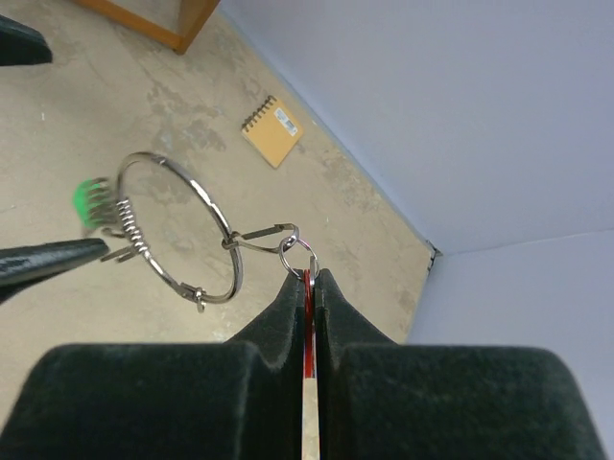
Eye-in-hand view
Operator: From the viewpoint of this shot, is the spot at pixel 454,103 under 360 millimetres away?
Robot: no
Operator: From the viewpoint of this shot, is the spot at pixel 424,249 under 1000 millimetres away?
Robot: yes
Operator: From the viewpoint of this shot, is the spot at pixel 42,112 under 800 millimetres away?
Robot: yes
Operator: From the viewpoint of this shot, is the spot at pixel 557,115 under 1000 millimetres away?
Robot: yes
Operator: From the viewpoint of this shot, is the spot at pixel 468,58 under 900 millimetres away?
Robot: yes
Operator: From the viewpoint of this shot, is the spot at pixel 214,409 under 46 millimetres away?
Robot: yes
